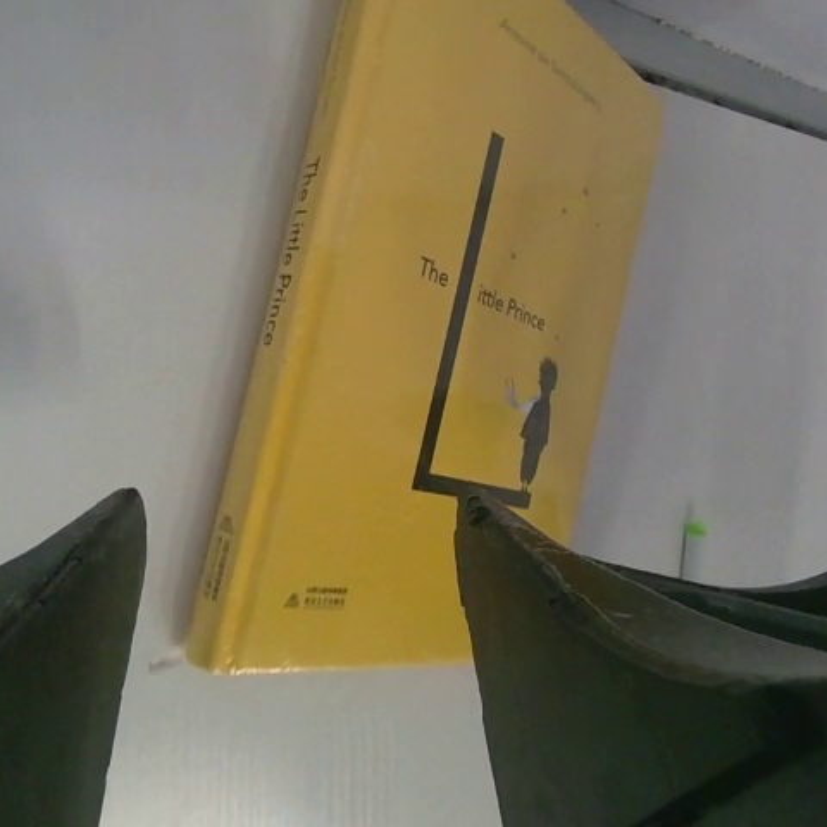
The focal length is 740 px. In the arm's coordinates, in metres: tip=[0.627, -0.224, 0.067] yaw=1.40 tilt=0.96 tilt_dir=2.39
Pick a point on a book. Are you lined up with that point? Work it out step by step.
Book: pixel (441, 309)
Going straight down, the gripper lands at: (194, 472)
Gap right in the picture ~ 0.072 m
Gap up in the picture ~ 0.040 m
Picture right, in the arm's axes = (cos(yaw), sin(yaw)) = (cos(1.40), sin(1.40)) = (0.170, 0.985)
Picture up, in the arm's axes = (-sin(yaw), cos(yaw)) = (-0.985, 0.170)
Move = gap right * picture right + gap up * picture up = 0.072 * (0.170, 0.985) + 0.040 * (-0.985, 0.170) = (-0.027, 0.078) m
Target = tip + move = (0.627, -0.224) + (-0.027, 0.078) = (0.600, -0.146) m
Distance to move = sqrt((-0.027)**2 + 0.078**2) = 0.083 m
Lined up (within 0.02 m)? 0.083 >= 0.02, so no
